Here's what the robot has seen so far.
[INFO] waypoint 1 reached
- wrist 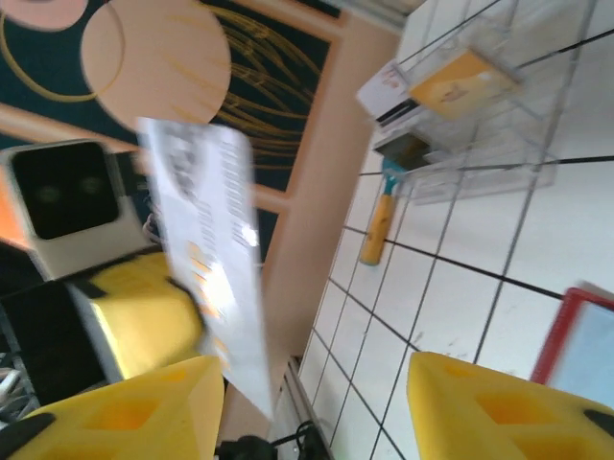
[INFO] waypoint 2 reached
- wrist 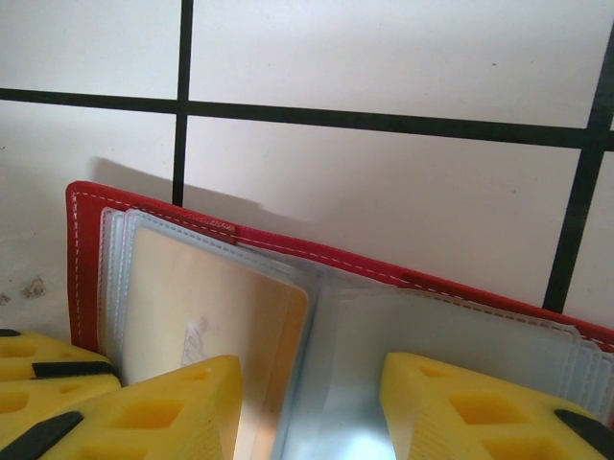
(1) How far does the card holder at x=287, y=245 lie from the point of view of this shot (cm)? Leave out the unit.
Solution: 9.7
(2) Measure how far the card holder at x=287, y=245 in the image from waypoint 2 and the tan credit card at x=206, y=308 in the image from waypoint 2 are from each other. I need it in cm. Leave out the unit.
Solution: 2.7
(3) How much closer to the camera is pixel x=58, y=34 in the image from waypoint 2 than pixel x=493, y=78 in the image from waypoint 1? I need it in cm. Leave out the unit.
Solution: 17.2
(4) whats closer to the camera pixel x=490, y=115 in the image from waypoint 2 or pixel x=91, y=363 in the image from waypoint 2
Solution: pixel x=490, y=115 in the image from waypoint 2
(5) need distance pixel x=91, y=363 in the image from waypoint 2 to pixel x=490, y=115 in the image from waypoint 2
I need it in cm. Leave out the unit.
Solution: 13.1
